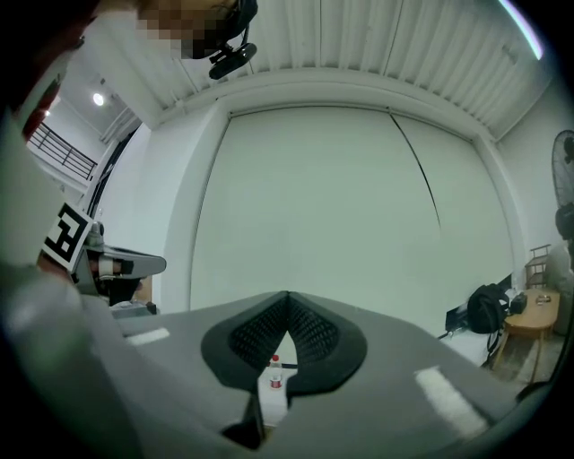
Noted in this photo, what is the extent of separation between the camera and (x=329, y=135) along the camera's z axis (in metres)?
0.97

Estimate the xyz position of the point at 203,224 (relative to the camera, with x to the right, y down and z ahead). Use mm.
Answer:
(-602, -22, 847)

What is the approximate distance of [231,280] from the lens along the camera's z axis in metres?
0.72

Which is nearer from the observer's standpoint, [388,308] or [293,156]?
[388,308]

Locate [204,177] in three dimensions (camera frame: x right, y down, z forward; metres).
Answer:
(-0.677, -0.402, 0.928)

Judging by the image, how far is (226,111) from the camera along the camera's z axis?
1121 millimetres

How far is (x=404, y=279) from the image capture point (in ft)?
2.04

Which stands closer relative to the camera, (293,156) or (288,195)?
(288,195)

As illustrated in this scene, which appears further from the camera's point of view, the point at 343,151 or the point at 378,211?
the point at 343,151

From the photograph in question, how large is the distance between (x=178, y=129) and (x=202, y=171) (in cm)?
79.5

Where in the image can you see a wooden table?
(531, 314)

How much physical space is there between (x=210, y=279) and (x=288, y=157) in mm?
988

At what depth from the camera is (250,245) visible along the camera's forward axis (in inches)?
30.37

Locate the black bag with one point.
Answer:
(489,309)

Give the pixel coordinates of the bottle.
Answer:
[274, 370]

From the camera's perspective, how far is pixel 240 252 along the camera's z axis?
0.77 meters

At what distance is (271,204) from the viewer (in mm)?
831

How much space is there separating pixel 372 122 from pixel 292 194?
1.16 m

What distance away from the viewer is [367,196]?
2.576 feet

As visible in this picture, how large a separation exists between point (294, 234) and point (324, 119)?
111.8 centimetres
